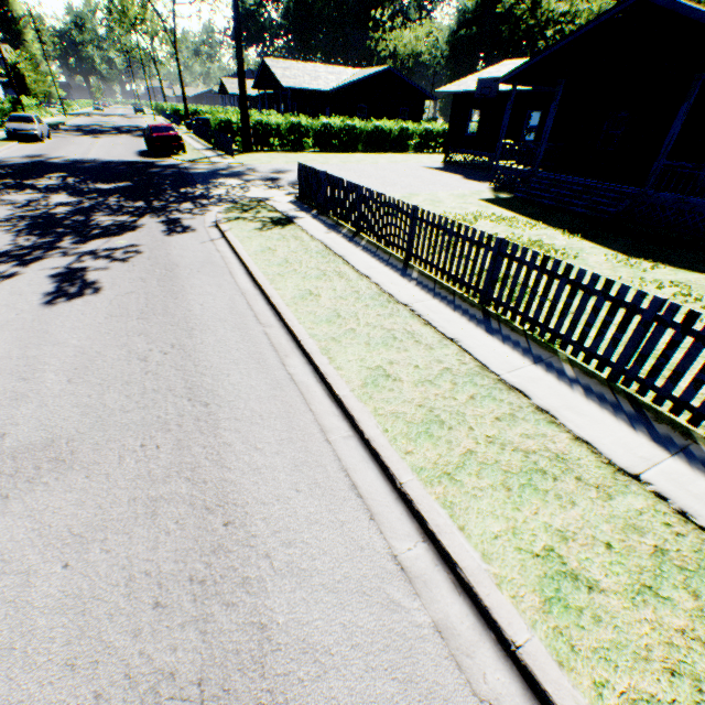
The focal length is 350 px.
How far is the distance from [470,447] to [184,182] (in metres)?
16.8

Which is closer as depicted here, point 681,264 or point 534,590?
point 534,590

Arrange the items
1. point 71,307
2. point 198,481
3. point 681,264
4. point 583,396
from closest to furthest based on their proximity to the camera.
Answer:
point 198,481
point 583,396
point 71,307
point 681,264

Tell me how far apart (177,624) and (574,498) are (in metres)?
3.35

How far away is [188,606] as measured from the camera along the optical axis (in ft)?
8.10

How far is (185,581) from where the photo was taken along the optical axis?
8.53 feet

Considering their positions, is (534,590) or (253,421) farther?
(253,421)

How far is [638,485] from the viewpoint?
3.37 m

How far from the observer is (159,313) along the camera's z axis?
5.85m

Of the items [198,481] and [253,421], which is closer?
[198,481]

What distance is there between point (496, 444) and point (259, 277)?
5.35 metres

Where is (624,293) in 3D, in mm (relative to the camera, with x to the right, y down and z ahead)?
(3436, -746, 4461)

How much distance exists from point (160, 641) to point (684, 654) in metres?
3.42

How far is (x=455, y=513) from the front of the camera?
9.95 feet

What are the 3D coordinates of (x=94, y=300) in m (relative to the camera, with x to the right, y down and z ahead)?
(-4.47, -0.91, 6.10)

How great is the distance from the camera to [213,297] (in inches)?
253

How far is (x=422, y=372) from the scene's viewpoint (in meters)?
4.68

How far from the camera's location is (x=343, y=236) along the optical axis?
9648mm

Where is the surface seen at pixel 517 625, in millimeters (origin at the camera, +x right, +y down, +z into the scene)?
(1114, 1844, 2385)

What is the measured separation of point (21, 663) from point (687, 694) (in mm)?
4074

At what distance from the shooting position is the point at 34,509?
9.78 ft

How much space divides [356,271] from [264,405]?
426 centimetres

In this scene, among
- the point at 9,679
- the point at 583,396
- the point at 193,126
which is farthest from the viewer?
the point at 193,126
